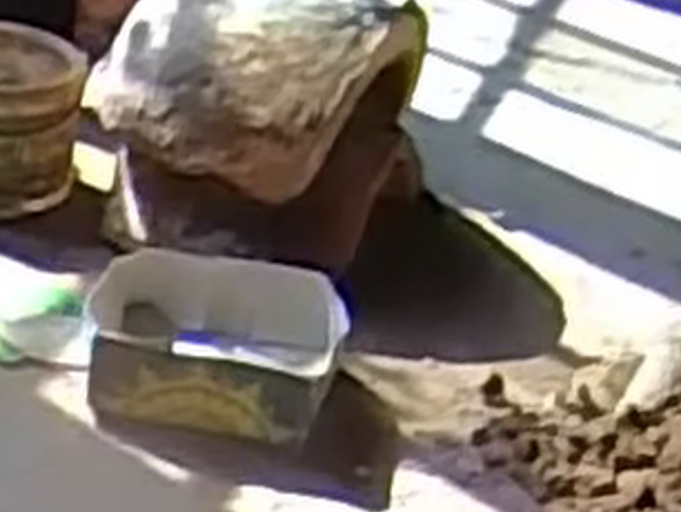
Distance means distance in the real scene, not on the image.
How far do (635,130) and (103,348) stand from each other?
0.92m

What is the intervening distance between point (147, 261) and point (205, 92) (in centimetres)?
16.5

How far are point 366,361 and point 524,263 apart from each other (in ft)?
0.97

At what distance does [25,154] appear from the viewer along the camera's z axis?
63.77 inches

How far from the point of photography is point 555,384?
1472 millimetres

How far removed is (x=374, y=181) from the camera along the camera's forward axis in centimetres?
164.3

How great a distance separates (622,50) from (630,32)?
0.142ft

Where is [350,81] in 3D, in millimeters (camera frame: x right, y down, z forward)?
(8, -155, 1522)

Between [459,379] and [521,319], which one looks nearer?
[459,379]

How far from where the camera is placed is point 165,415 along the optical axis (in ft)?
4.43

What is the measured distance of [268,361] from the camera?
4.644 feet

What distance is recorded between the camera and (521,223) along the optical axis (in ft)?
5.83

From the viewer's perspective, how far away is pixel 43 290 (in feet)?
5.04

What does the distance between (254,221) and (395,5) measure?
0.834ft

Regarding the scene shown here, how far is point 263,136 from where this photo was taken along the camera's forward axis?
4.942 ft

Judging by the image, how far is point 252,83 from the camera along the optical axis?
5.014 ft

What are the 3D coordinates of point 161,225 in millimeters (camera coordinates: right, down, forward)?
(-170, -29, 1611)

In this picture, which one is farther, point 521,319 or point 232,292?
point 521,319

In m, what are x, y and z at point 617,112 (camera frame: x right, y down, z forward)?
(0.330, -0.172, 2.101)

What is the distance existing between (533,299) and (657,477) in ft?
1.37
